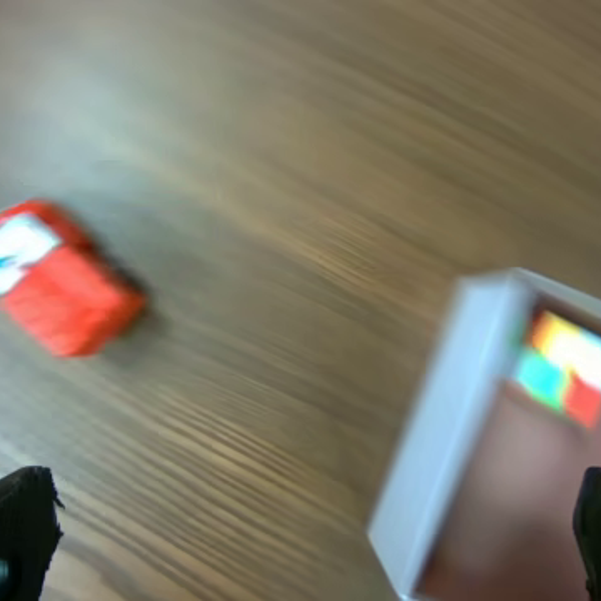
Q: The red block toy near (35, 266): how far in front of the fingers, along the direction the hand points? In millimeters, please. Use a full sentence.
A: Only counting the approach direction, the red block toy near (35, 266) is forward of the fingertip plane by 202mm.
Q: The colour cube near (570, 368): how far in front of the fingers, along the direction the hand points? In millimeters, please. Use a full sentence.
A: Only counting the approach direction, the colour cube near (570, 368) is forward of the fingertip plane by 215mm.
Q: Estimate how far the colour cube near (570, 368) sits to the left or right of the gripper tips. In millimeters, please. Use a full sentence.
A: The horizontal offset in the image from the tool tip to the colour cube near (570, 368) is 156mm right.
Q: Is the target, the red block toy near (35, 266), left or right of where the fingers are? Use a full sentence.
A: Horizontally, the red block toy near (35, 266) is offset from the gripper to the left.
